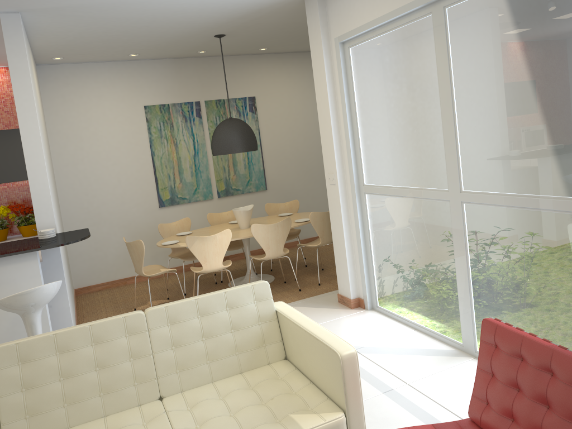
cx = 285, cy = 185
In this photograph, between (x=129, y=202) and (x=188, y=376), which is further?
(x=129, y=202)

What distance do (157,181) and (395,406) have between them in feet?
16.6

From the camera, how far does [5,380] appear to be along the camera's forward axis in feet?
8.35

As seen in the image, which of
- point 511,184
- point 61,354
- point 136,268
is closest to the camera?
point 61,354

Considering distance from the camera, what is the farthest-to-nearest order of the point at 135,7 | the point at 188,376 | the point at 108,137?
the point at 108,137, the point at 135,7, the point at 188,376

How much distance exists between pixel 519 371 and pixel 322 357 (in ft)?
3.09

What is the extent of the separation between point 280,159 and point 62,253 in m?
4.00

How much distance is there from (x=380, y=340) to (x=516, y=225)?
5.35 feet

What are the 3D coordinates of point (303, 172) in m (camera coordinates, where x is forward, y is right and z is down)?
(8.27, 0.29, -0.21)

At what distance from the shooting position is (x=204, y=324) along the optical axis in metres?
2.96

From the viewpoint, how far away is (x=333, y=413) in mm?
2447

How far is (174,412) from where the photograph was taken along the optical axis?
2631 millimetres

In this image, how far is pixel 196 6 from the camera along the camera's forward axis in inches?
191

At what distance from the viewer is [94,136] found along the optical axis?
6.93 m

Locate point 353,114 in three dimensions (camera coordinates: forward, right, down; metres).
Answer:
(4.77, 0.65, -0.69)

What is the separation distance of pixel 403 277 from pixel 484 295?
95 centimetres

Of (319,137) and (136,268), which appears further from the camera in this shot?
(319,137)

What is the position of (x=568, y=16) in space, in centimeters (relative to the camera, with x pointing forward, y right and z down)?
(269, 154, -92)

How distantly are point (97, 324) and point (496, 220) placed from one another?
103 inches

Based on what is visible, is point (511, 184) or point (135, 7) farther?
point (135, 7)

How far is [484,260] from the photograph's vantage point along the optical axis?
3524mm

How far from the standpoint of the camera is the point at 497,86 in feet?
10.5

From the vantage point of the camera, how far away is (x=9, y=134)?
20.3 ft
